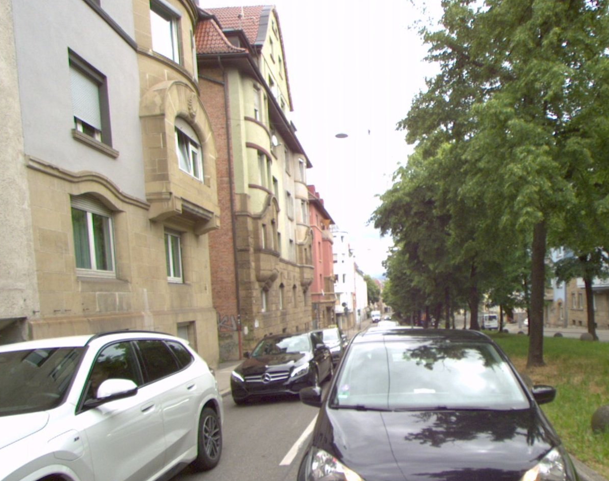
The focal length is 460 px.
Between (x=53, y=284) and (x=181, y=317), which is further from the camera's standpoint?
(x=181, y=317)

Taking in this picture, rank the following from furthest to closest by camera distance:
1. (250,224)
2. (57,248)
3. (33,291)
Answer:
(250,224)
(57,248)
(33,291)

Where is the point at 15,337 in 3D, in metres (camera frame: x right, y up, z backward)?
(-5.15, -1.84, -9.17)

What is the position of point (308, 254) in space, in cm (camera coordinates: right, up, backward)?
(53, -122, -3676)

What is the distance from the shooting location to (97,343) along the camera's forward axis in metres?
11.7

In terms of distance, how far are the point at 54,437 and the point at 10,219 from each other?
7335 mm

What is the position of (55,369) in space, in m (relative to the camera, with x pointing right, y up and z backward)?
(-1.88, -1.01, -3.78)

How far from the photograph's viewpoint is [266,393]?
9.09 m

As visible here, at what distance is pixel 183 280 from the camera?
16463 millimetres

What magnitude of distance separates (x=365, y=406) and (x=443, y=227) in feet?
45.6

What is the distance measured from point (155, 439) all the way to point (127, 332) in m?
8.74

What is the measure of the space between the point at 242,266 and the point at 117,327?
37.9 feet

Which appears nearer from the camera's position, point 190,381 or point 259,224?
point 190,381

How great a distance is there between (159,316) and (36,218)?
4.82 metres

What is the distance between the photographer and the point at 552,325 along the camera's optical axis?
47.6m

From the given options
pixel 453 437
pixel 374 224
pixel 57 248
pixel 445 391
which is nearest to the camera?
pixel 453 437

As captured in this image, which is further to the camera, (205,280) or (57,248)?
(205,280)

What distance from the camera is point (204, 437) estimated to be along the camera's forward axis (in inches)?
201

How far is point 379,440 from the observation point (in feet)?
8.76

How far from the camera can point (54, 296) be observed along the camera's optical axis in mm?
10097

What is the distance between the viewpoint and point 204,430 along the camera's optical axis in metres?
5.16

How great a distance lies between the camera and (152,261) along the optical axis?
556 inches

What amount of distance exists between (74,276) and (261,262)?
43.0 feet
